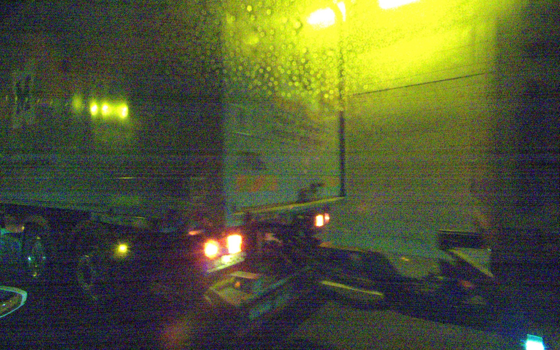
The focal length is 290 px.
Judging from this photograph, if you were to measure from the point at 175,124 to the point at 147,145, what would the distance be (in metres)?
0.42

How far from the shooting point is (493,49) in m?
1.27

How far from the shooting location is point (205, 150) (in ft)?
6.95

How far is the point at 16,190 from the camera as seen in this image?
421 cm

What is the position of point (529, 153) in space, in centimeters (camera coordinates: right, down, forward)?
(97, -10, 111)

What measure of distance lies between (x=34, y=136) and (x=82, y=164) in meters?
1.38

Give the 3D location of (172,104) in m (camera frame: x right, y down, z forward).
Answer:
(-0.88, -0.60, 2.33)

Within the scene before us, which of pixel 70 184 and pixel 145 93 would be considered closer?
pixel 145 93

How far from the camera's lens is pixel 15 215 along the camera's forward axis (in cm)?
456

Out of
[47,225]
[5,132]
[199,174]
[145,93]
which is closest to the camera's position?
[199,174]

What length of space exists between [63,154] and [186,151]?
217cm

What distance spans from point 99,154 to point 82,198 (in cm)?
56

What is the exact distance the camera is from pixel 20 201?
4.30 meters

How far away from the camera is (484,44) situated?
1.14 m

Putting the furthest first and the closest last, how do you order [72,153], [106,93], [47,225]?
[47,225]
[72,153]
[106,93]

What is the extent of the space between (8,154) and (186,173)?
13.6 feet

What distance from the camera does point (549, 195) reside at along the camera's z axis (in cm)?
105

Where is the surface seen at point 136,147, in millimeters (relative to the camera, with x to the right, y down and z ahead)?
(-1305, -287, 2598)

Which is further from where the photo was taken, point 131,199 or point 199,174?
point 131,199

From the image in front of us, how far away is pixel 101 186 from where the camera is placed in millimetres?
2926

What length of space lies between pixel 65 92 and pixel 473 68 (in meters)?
4.03

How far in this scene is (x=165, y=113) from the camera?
7.76ft

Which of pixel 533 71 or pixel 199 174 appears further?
pixel 199 174
